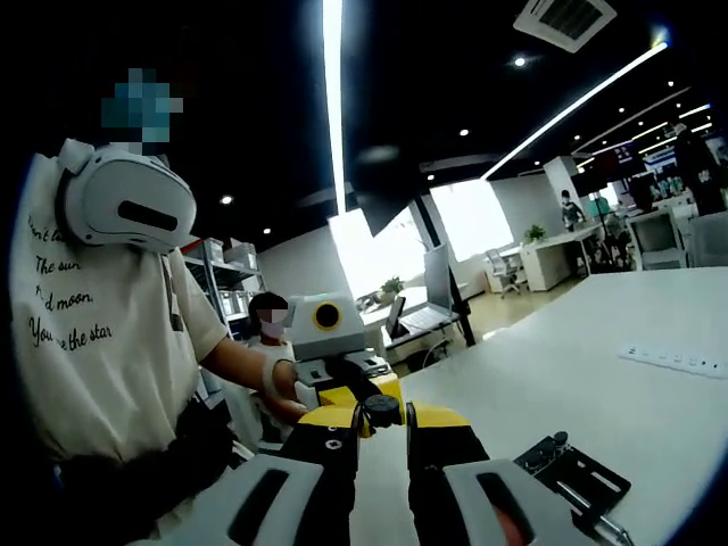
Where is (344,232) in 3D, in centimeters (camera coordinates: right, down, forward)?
(-63.9, -112.1, 470.9)

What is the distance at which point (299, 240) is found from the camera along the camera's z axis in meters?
4.711

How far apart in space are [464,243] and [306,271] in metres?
3.303

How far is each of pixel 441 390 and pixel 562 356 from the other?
312 mm

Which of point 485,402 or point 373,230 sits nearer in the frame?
point 485,402

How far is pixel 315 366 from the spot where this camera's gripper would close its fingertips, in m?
0.100

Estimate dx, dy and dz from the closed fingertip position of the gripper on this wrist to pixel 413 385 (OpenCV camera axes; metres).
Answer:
(0.101, 0.209, 0.508)

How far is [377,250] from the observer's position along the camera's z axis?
15.420 feet

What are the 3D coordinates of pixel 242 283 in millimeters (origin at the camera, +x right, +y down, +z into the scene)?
(-2111, -76, 3411)

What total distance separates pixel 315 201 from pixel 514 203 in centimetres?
440.0

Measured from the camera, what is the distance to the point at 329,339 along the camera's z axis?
0.231 m

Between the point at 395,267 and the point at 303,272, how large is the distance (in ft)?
6.022

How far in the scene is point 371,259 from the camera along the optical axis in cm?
467.1

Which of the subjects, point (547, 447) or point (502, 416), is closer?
point (547, 447)

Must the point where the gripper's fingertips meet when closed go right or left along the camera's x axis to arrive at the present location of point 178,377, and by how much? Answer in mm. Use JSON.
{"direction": "left", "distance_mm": 240}

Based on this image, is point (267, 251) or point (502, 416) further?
point (267, 251)

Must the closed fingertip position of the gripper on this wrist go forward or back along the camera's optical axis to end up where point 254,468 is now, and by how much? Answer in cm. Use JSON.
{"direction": "back", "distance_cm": 8.0}

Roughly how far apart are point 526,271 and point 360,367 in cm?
439.0

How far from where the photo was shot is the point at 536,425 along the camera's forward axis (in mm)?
280

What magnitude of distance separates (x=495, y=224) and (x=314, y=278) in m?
4.049

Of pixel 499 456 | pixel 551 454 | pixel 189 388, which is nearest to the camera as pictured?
pixel 551 454

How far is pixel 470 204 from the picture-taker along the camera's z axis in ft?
15.676

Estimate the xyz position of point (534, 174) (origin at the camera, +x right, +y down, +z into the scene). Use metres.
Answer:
(4.101, -2.962, 4.759)

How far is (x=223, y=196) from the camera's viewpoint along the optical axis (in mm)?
2717

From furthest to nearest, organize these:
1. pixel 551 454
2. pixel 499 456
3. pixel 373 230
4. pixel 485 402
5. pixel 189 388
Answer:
1. pixel 373 230
2. pixel 485 402
3. pixel 499 456
4. pixel 189 388
5. pixel 551 454

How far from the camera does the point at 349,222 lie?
472.2 centimetres

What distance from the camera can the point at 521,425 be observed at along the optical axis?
0.301 meters
